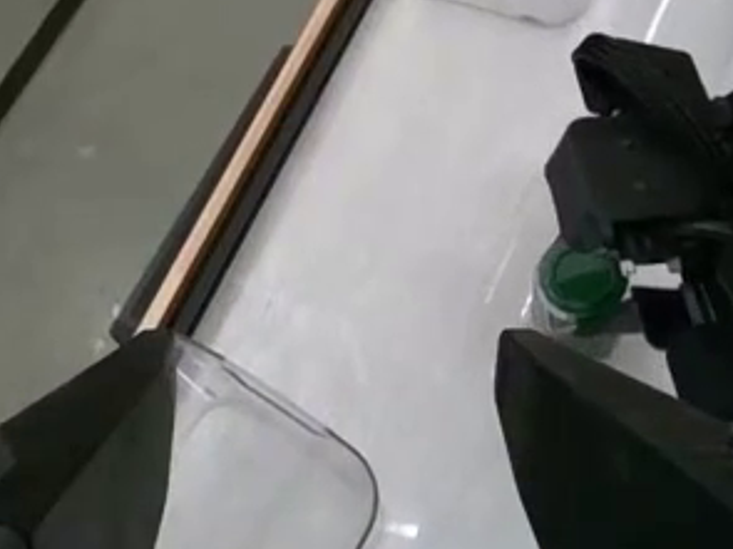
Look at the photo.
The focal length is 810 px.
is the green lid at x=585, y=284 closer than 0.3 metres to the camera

no

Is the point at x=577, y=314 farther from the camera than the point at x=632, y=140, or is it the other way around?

point at x=577, y=314

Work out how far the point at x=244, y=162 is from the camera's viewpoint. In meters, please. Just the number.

0.594

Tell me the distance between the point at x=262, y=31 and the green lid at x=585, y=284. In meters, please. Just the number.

1.408

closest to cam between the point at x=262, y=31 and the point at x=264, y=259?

point at x=264, y=259

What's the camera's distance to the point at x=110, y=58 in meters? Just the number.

1.726

